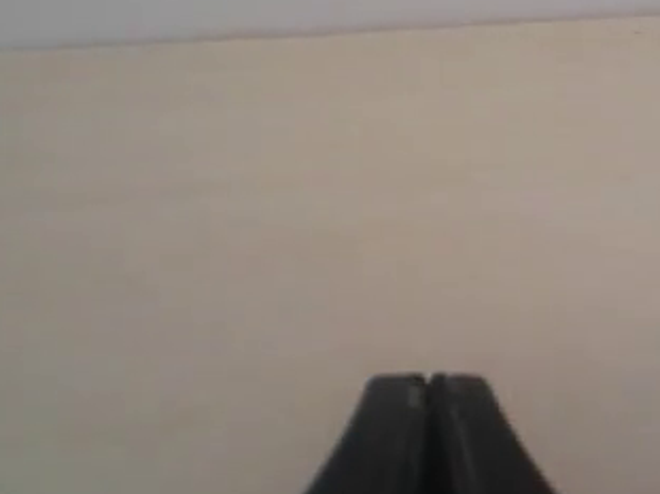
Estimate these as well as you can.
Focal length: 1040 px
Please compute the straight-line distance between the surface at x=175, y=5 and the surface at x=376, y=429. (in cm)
The vector from the surface at x=175, y=5 to the surface at x=376, y=429 has a length of 45.2 cm.
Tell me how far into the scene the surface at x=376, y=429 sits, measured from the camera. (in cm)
Relative to the camera, the surface at x=376, y=429 sits at a depth of 10.1 cm.
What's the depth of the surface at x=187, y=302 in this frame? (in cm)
The distance between the lens and the surface at x=187, y=302 is 43.8 cm.
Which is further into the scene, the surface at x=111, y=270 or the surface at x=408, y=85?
Of the two, the surface at x=111, y=270 and the surface at x=408, y=85, the farther is the surface at x=408, y=85.
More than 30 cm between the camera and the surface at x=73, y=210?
Yes
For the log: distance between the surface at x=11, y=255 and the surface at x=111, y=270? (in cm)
Going straight from the surface at x=11, y=255 to the surface at x=111, y=270 covers 4.3 cm.
